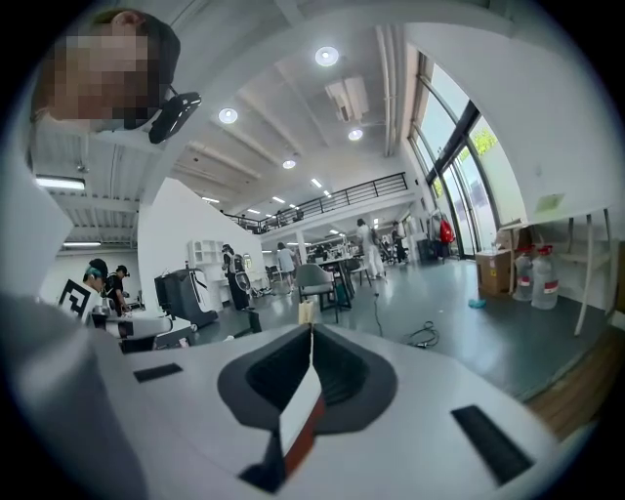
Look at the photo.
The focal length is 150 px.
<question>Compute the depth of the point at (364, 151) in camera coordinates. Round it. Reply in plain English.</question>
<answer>5.9 m, roughly.</answer>
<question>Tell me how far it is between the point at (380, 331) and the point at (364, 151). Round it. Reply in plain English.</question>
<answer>Just about 7.4 m.</answer>
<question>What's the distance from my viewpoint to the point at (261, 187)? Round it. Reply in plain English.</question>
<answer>7.8 m, roughly.</answer>
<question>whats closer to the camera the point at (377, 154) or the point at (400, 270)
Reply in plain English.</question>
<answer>The closer one is the point at (400, 270).</answer>
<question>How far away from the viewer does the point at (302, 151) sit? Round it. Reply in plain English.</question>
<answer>Roughly 6.3 m from the viewpoint.</answer>
